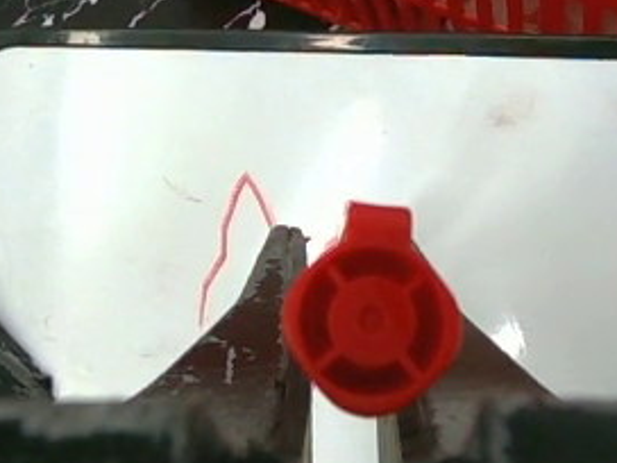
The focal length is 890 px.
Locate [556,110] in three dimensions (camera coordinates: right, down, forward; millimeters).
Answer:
(60, -29, 209)

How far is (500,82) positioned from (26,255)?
5.50 inches

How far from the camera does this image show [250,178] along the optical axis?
234 millimetres

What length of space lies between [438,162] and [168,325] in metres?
0.086

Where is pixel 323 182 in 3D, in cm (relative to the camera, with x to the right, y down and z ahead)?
(0.4, -1.3, 22.8)

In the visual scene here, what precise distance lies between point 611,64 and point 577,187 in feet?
0.100

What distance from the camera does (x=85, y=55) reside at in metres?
0.239

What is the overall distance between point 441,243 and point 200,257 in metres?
0.065

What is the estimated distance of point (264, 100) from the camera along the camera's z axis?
230 millimetres

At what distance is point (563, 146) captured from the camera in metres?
0.209

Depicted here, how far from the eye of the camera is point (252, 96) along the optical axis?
23.1cm

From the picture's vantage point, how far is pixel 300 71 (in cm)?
22.7

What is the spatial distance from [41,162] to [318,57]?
0.083m

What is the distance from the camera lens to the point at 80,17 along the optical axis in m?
0.520

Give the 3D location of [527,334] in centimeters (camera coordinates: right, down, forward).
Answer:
(5.3, 2.5, 21.4)

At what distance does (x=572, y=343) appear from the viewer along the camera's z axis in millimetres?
209

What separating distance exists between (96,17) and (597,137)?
38.0 cm

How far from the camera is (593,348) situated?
20.7 centimetres

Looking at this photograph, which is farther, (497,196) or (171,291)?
(171,291)
